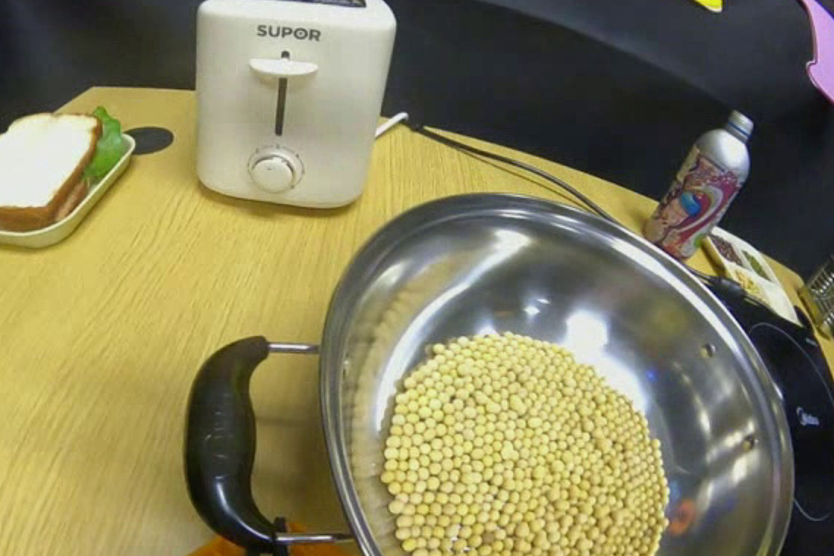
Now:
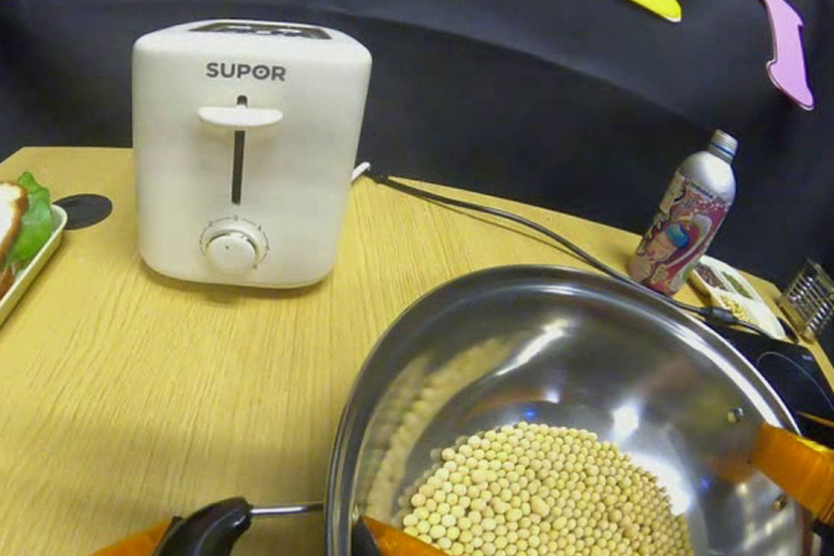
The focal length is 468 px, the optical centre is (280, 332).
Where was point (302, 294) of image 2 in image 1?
[332, 214]
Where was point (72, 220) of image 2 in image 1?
[139, 147]
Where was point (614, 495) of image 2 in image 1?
[589, 408]
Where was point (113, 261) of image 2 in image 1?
[173, 181]
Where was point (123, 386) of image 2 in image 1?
[176, 276]
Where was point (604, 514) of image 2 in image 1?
[578, 423]
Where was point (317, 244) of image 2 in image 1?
[347, 173]
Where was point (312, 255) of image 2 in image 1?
[342, 182]
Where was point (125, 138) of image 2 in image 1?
[187, 82]
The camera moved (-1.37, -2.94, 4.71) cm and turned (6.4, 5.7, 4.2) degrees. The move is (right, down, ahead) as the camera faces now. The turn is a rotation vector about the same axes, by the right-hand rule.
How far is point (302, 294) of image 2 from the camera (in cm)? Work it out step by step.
In image 1: (332, 214)
Lens distortion: too large to triangulate
Depth by eye: about 26.9 cm
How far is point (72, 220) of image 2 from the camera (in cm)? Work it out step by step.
In image 1: (139, 147)
Lens distortion: too large to triangulate
Depth by eye: about 30.1 cm
